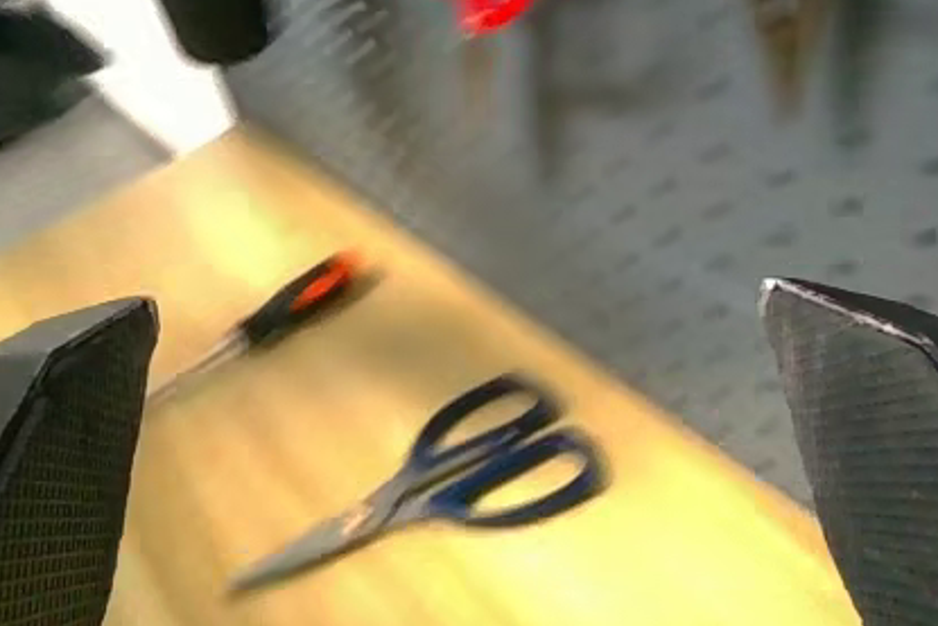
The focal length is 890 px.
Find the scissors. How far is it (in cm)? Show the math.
Position in the image: (446, 473)
Edges: (263, 559), (566, 429)
Span in pixels = √((566 − 263)² + (559 − 429)²) = 330 px
Physical span ≈ 15.2 cm
Depth = focal length × physical span ÷ span in pixels = 890 × 15.2 ÷ 330 = 41.0 cm
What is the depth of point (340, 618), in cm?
37.0
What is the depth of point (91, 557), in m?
0.082
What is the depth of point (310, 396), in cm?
48.0
